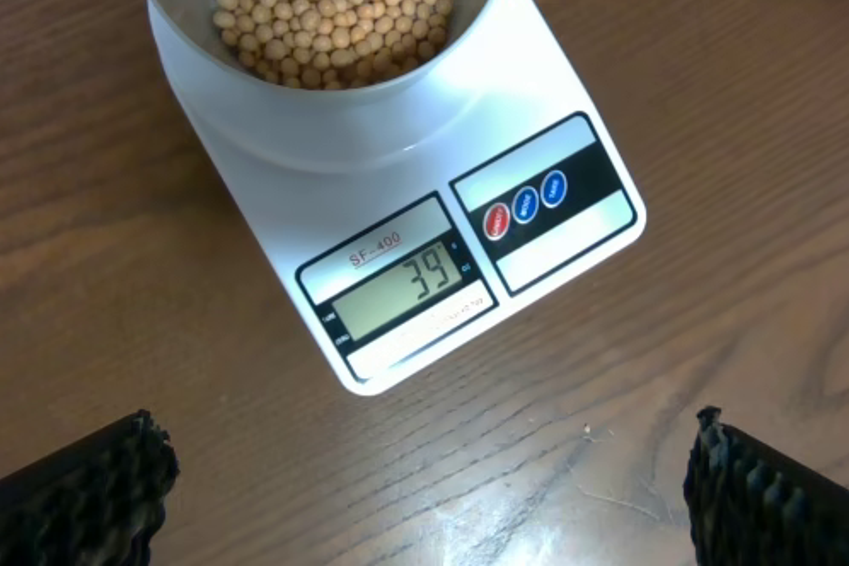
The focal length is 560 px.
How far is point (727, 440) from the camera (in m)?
0.088
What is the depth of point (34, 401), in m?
0.230
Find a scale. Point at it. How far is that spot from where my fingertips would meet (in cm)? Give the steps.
Where the fingertips would meet: at (428, 456), depth ≈ 9.5 cm
Scale: at (556, 79), depth ≈ 23.8 cm
Ahead = object depth − fingertip depth = 23.8 − 9.5 = 14.3 cm
Right of the fingertips ≈ 5.4 cm
Down from the fingertips ≈ -11.2 cm
Total distance = √(ahead² + right² + down²) = √(14.3² + 5.4² + (-11.2)²) = 18.9 cm
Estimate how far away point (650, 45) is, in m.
0.266
